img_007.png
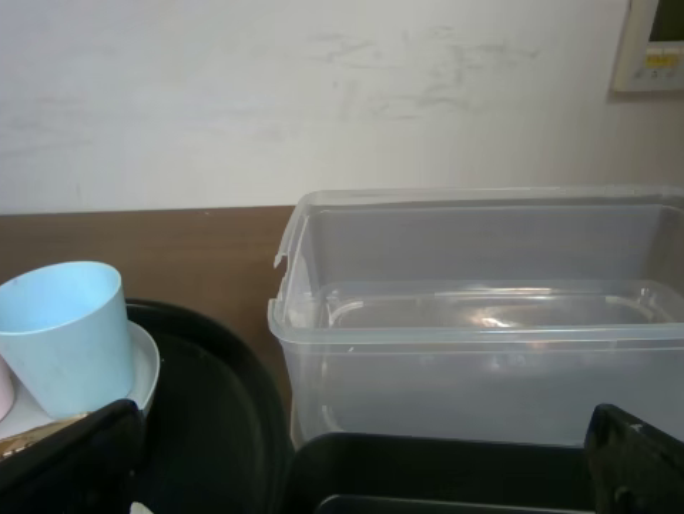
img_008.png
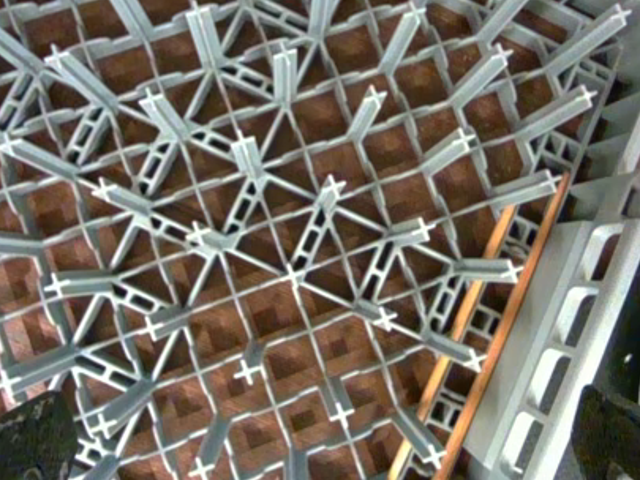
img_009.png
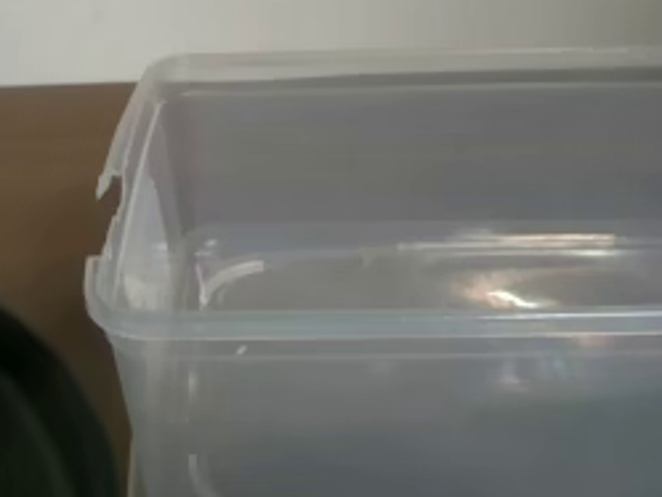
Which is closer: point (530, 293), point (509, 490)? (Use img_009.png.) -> Point (509, 490)
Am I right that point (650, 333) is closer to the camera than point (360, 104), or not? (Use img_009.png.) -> Yes
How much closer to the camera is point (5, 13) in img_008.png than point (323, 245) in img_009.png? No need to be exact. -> 10 centimeters
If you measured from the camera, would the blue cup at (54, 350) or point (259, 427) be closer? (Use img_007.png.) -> The blue cup at (54, 350)
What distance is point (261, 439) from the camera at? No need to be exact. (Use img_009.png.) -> 28 centimeters
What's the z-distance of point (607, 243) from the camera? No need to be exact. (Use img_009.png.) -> 45 centimeters
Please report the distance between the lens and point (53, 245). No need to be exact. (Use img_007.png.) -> 56 centimeters
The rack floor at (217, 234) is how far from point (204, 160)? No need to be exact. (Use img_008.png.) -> 5 centimeters
